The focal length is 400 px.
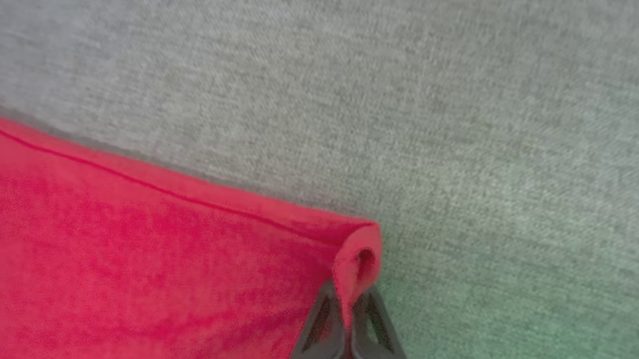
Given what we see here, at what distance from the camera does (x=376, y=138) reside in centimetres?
10.2

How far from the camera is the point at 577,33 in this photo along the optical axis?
0.102m

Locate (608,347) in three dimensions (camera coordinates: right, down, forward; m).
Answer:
(0.065, 0.037, 0.081)

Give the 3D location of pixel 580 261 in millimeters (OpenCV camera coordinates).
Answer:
(60, 18, 87)

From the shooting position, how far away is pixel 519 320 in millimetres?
86

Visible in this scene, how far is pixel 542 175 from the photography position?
9.3 centimetres

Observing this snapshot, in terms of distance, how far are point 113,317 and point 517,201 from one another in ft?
0.332

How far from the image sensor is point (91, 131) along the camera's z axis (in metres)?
0.115

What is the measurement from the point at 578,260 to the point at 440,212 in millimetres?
33

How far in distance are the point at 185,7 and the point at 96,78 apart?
0.103 feet

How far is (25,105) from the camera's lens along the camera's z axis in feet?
0.396

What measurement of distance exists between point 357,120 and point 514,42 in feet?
0.142

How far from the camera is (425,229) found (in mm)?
94

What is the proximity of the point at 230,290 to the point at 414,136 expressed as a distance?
58 mm

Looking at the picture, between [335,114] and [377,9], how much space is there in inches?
1.18

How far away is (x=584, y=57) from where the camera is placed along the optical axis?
100 millimetres

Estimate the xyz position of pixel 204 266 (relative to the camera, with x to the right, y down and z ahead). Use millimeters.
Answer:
(-28, 21, 96)

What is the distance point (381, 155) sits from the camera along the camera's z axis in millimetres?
100
